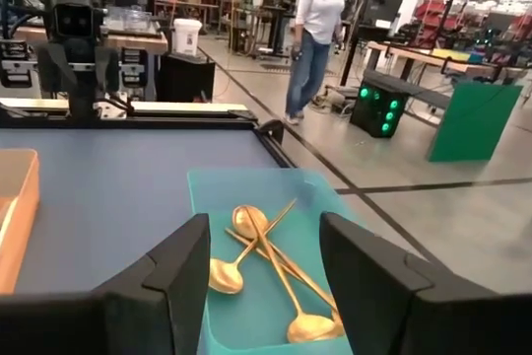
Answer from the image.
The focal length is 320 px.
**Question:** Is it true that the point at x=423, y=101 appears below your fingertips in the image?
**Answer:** No

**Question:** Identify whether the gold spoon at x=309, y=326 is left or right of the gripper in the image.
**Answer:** Right

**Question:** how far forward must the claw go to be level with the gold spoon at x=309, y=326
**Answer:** 12.2 cm

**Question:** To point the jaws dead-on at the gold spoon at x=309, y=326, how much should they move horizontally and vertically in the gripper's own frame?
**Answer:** Right by 5.8 cm, down by 16.6 cm

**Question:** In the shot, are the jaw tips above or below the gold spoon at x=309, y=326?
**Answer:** Above

